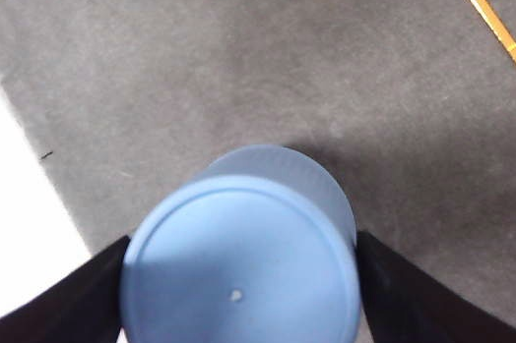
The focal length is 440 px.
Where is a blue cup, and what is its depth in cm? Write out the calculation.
Location: (239, 282)
Edges: (124, 262), (354, 262)
Span in pixels = 354 - 124 = 230 px
Physical span ≈ 5.4 cm
Depth = focal length · physical span / span in pixels = 440 · 5.4 / 230 = 10.3 cm
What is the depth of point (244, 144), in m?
0.252
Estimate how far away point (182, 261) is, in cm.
10.6
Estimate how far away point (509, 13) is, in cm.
23.3
